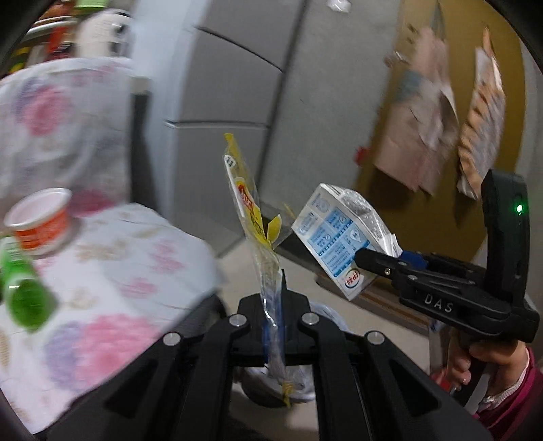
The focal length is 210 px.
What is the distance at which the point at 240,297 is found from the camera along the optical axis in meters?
0.811

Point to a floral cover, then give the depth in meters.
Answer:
(102, 271), 0.209 meters

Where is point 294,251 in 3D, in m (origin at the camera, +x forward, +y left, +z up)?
(1.127, -0.124, -0.123)

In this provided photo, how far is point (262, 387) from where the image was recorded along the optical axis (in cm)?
33.9

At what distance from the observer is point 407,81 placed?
487mm

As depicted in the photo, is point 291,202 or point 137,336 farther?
point 291,202

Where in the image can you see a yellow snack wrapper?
(251,217)

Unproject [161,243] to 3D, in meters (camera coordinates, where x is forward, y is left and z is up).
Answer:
(0.282, 0.163, -0.021)

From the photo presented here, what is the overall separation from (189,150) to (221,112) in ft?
0.523

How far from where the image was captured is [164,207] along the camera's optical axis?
22.47 inches

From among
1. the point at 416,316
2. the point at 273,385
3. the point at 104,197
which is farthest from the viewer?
the point at 416,316

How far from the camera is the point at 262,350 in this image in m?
0.066

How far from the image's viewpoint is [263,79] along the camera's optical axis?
0.635 m

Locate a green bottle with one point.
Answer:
(24, 292)

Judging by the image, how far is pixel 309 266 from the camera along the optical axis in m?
1.080

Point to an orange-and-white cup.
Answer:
(37, 221)

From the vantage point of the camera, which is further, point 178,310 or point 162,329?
point 178,310

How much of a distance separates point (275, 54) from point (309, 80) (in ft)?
0.711

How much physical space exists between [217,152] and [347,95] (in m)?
0.599

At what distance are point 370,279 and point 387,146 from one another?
628mm

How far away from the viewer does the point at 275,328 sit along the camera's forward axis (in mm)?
77

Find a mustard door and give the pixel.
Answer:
(465, 62)
